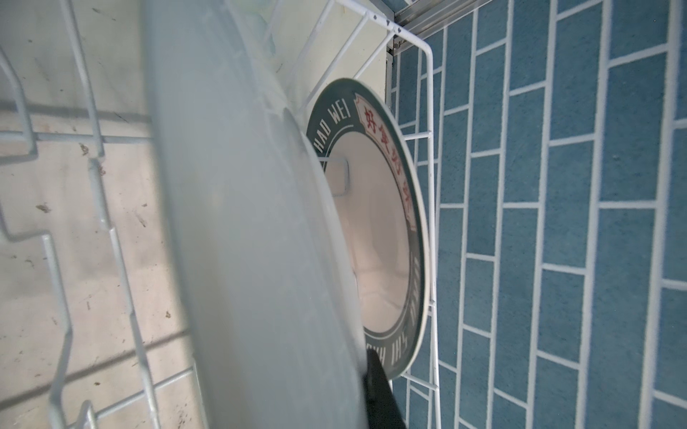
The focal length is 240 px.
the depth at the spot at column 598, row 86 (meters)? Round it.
0.24 m.
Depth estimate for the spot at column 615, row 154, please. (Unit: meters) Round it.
Maybe 0.23 m.
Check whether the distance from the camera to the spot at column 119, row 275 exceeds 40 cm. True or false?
false
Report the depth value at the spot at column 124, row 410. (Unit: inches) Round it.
6 in or so.
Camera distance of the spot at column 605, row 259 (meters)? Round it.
About 0.24 m.
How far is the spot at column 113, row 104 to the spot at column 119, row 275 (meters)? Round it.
Roughly 0.10 m in a straight line.
